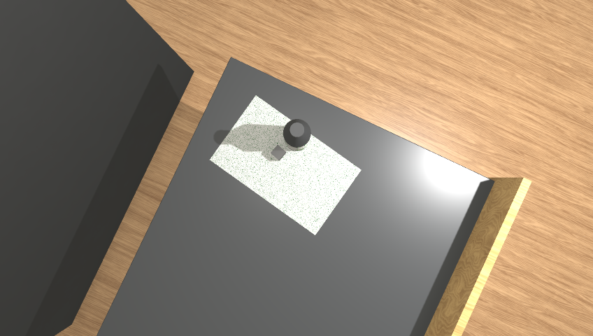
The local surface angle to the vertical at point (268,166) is 90 degrees.
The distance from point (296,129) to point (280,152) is 16.1 centimetres.
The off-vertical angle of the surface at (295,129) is 90 degrees.
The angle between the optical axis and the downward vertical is 2 degrees.
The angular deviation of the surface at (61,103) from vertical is 0 degrees.
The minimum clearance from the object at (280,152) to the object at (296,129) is 1.3 centimetres.
